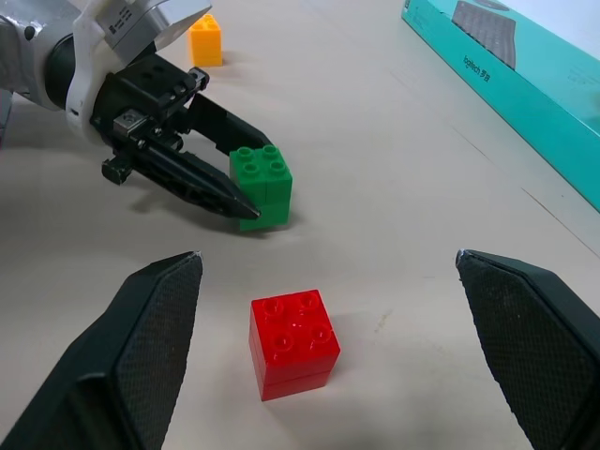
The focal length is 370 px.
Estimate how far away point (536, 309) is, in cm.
7.0
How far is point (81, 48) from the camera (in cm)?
17.4
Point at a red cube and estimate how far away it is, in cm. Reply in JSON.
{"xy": [294, 347], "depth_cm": 14.3}
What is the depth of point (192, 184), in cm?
19.5
